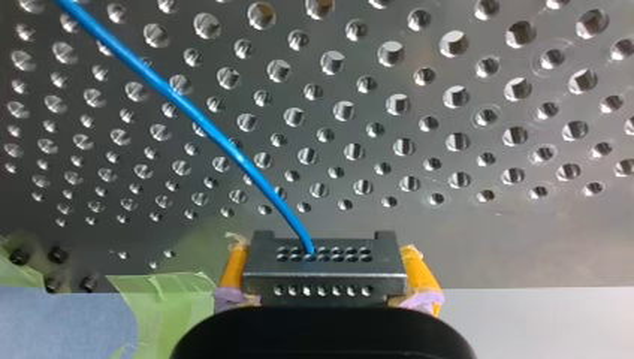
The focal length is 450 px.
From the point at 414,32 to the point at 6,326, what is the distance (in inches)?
19.65

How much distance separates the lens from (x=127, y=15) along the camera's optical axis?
0.156 m

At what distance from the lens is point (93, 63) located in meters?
0.172

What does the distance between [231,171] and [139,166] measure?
0.045 metres

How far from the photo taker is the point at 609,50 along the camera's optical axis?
0.460ft

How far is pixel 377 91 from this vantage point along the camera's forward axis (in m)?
0.162

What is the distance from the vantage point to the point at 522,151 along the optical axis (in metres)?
0.172

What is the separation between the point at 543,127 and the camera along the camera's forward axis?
0.163 m

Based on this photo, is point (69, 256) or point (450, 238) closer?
point (450, 238)

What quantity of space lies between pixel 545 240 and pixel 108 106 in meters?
0.198

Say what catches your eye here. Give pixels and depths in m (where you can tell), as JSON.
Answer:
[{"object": "blue cable", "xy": [216, 138]}, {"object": "dark grey connector", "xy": [323, 259], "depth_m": 0.129}]

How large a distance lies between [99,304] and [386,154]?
1.260 feet

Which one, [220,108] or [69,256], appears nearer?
[220,108]

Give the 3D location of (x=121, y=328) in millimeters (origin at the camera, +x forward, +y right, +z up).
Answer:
(456, -199, -137)

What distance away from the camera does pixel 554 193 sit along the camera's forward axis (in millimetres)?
184

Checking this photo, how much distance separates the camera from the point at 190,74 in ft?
0.554

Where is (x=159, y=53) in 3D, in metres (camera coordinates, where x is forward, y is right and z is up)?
(0.164, -0.058, 0.051)

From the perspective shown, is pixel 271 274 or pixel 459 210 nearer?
pixel 271 274
